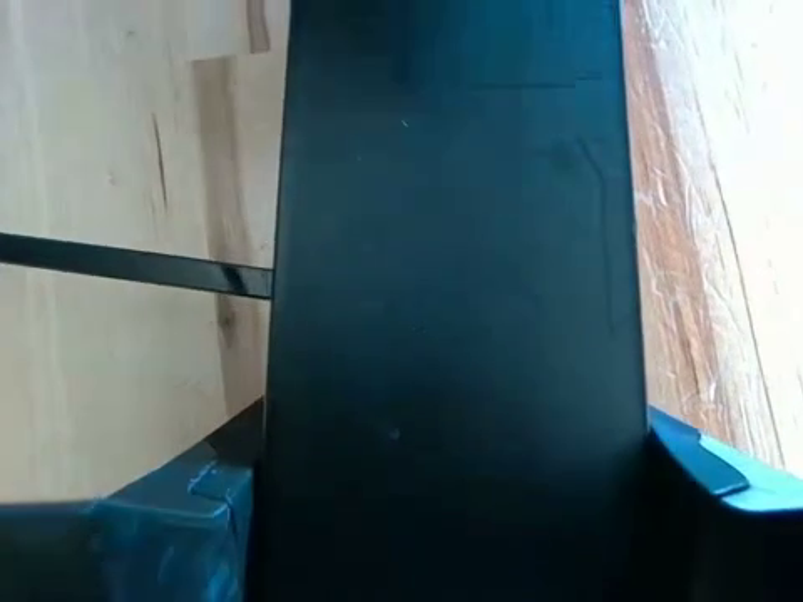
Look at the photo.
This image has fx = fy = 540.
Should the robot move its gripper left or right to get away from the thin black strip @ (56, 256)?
Right.
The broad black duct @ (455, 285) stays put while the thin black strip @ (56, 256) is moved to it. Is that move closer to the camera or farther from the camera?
Closer.
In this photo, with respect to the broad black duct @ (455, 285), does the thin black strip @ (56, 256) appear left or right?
Left.
